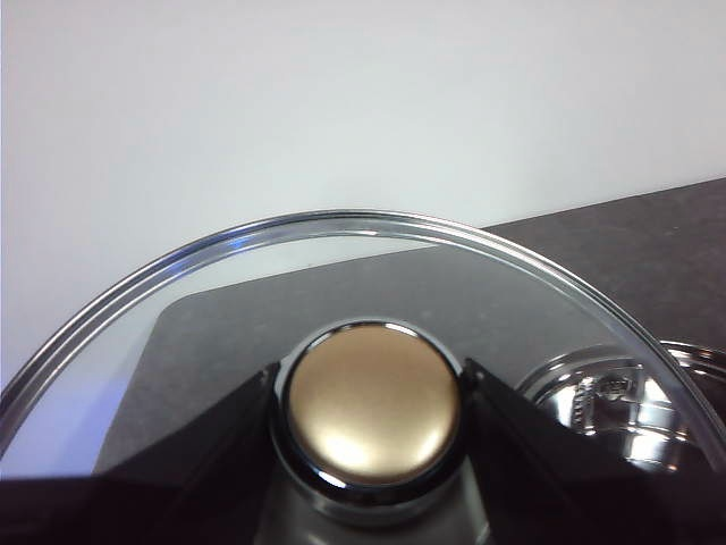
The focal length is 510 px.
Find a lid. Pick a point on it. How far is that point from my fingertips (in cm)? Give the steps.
Where the fingertips would meet: pixel (371, 377), depth: about 13.3 cm
Lid: pixel (366, 334), depth: about 11.2 cm
Forward = object depth - fingertip depth = 11.2 - 13.3 = -2.1 cm
Right of the fingertips: about -0.1 cm
Down from the fingertips: about -1.4 cm
Total distance = sqrt(forward^2 + right^2 + down^2) = sqrt((-2.1)^2 + (-0.1)^2 + (-1.4)^2) = 2.5 cm
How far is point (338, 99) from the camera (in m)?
0.74
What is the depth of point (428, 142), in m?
0.79
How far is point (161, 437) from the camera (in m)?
0.64
